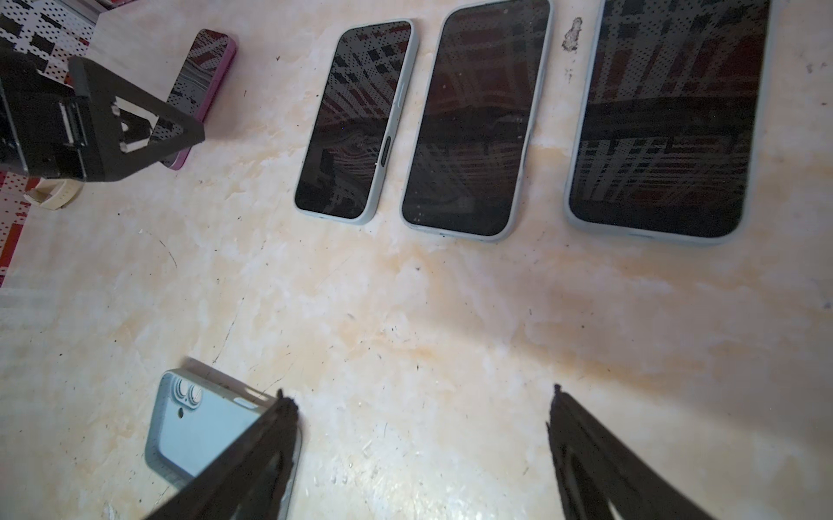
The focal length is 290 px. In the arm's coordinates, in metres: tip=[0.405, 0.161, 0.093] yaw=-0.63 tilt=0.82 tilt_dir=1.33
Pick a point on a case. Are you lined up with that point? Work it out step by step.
Case: pixel (362, 219)
Where the gripper would land if it went straight down: (470, 387)
Gap right in the picture ≈ -0.069 m
Gap up in the picture ≈ 0.101 m
Picture right, in the arm's axes = (cos(yaw), sin(yaw)) = (cos(-0.63), sin(-0.63)) = (0.808, -0.589)
Picture up, in the arm's axes = (-sin(yaw), cos(yaw)) = (0.589, 0.808)
Move = gap right × picture right + gap up × picture up = -0.069 × (0.808, -0.589) + 0.101 × (0.589, 0.808) = (0.004, 0.122) m
Goal = tip + move = (0.405, 0.161) + (0.004, 0.122) = (0.409, 0.283) m
Length of the move = √(0.004² + 0.122²) = 0.122 m
Lined up (within 0.02 m)? 0.122 ≥ 0.02, so no
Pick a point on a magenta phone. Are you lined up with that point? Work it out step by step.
Magenta phone: pixel (206, 63)
Where the gripper would land if it went straight down: (470, 387)
Gap right in the picture ≈ -0.265 m
Gap up in the picture ≈ 0.292 m
Picture right, in the arm's axes = (cos(yaw), sin(yaw)) = (cos(-0.63), sin(-0.63)) = (0.808, -0.589)
Picture up, in the arm's axes = (-sin(yaw), cos(yaw)) = (0.589, 0.808)
Move = gap right × picture right + gap up × picture up = -0.265 × (0.808, -0.589) + 0.292 × (0.589, 0.808) = (-0.042, 0.392) m
Goal = tip + move = (0.405, 0.161) + (-0.042, 0.392) = (0.363, 0.553) m
Length of the move = √((-0.042)² + 0.392²) = 0.394 m
Lined up (within 0.02 m)? 0.394 ≥ 0.02, so no
